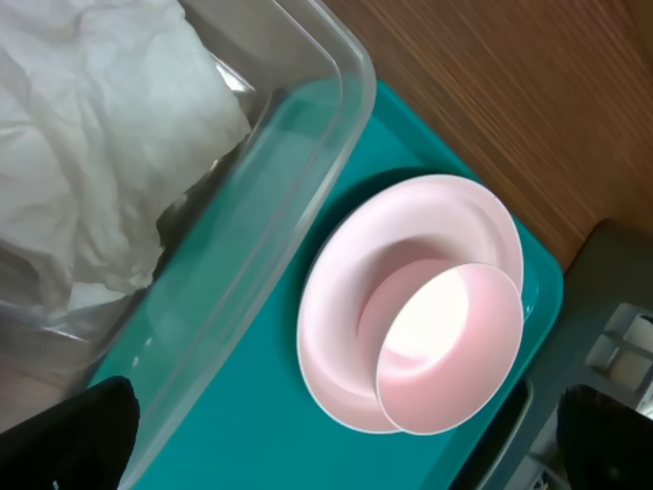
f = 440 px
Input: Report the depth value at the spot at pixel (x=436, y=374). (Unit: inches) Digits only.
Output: 13.2
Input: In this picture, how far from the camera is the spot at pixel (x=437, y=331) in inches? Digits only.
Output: 13.2
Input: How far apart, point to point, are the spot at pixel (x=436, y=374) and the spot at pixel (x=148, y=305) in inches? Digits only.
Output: 8.4
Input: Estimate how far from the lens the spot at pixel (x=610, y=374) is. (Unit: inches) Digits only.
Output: 13.1
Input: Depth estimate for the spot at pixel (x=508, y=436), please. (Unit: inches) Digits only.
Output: 14.3
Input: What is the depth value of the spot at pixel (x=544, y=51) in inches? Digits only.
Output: 12.6
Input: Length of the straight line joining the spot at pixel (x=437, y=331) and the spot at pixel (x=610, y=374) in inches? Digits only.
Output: 5.6
